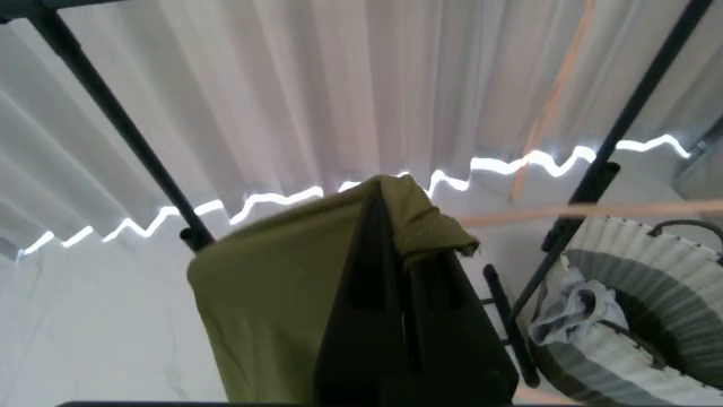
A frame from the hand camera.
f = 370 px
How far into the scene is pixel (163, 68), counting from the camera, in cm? 108.5 cm
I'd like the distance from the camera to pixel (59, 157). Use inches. 48.8 in
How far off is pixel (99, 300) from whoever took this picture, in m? 1.368 m
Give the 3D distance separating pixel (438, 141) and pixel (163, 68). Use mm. 981 mm
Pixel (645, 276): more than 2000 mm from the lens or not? nope
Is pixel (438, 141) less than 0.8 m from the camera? nope
